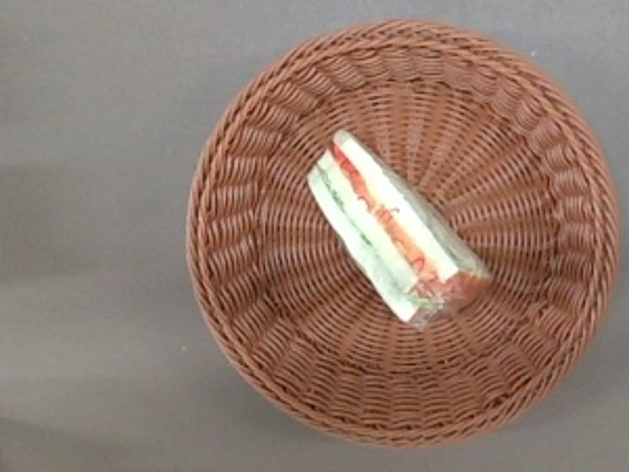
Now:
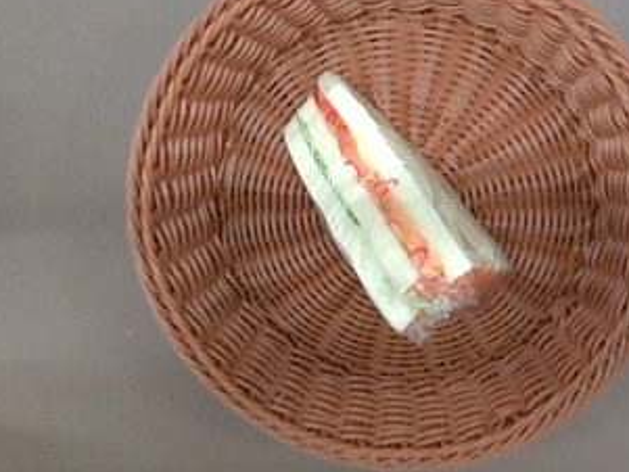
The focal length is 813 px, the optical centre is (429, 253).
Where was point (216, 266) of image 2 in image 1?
[255, 289]
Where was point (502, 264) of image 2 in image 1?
[484, 273]
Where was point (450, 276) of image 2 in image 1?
[442, 278]
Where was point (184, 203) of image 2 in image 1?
[230, 238]
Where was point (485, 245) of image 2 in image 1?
[469, 257]
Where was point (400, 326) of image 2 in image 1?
[405, 317]
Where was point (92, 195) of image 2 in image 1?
[153, 237]
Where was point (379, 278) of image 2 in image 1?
[388, 283]
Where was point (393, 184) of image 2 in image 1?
[396, 212]
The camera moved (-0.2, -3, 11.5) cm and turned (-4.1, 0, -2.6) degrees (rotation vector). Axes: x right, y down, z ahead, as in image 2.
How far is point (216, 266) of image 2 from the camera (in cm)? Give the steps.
Match in image 1: (255, 289)
Lens distortion: small
With the camera's turn undone = (255, 289) rotated by (4.1, 0, 2.6) degrees = (255, 223)
Shift in y = 223 - 266 = -43 px
Pixels from centre = 223 - 253 = -30 px
Depth = (focal length * move down - pixels from centre * move ahead) / shift = (813 * (-3) - (-30) * 11.5) / (-43) = (-2439 - (-345)) / (-43) = -2094 / (-43) = 48.7 cm
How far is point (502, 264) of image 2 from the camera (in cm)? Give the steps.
Match in image 1: (484, 273)
Lens distortion: small
With the camera's turn undone = (484, 273) rotated by (4.1, 0, 2.6) degrees = (484, 217)
Shift in y = 217 - 264 = -47 px
Pixels from centre = 217 - 253 = -36 px
Depth = (focal length * move down - pixels from centre * move ahead) / shift = (813 * (-3) - (-36) * 11.5) / (-47) = (-2439 - (-414)) / (-47) = -2025 / (-47) = 43.1 cm
